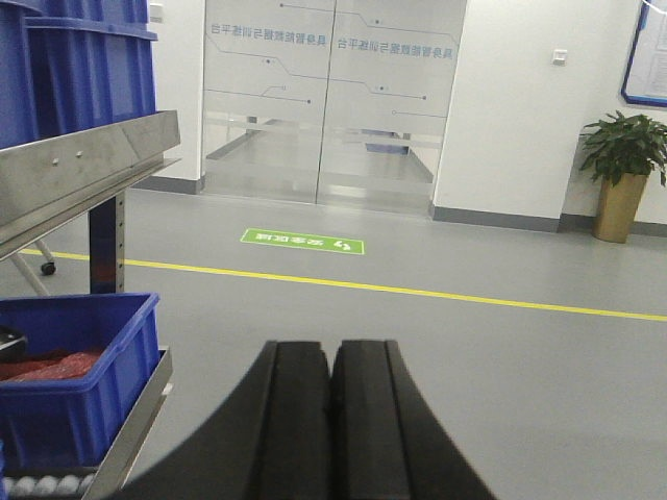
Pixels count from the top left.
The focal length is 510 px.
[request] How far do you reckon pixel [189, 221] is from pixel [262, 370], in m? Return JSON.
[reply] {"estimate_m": 3.5}
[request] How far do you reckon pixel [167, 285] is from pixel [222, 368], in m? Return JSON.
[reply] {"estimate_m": 0.8}
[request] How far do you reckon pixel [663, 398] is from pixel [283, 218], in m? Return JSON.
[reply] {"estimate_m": 2.5}
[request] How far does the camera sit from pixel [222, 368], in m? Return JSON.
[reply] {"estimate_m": 1.8}
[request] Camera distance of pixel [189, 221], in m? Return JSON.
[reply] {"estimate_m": 3.5}
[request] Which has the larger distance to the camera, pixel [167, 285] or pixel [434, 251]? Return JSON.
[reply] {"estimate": "pixel [434, 251]"}
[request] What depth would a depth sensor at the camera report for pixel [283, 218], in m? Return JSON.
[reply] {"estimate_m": 3.7}
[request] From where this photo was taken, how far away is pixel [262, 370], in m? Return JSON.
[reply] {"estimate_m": 0.1}
